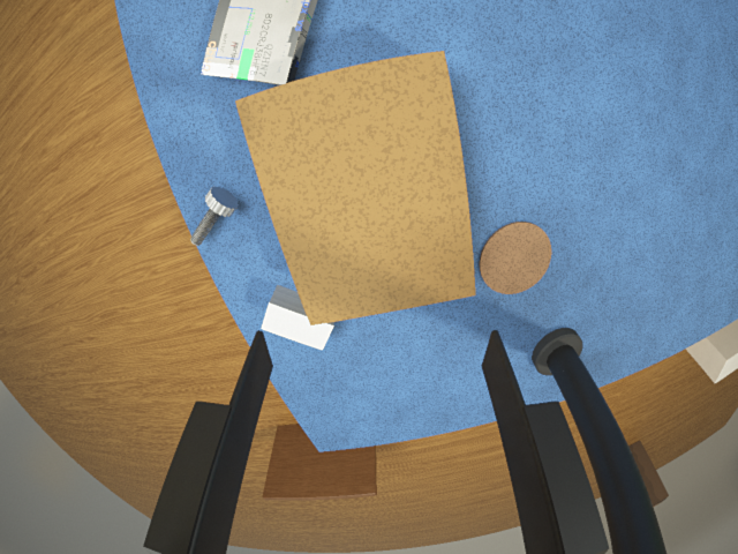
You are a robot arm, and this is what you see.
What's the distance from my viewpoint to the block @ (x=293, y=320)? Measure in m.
0.393m
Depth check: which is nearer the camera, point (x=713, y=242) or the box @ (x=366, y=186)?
the box @ (x=366, y=186)
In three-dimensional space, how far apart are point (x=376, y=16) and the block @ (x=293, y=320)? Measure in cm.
35.5cm
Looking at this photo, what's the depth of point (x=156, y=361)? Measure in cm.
156.2cm
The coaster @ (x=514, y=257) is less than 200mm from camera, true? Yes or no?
no
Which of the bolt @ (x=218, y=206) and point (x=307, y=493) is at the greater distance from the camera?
point (x=307, y=493)
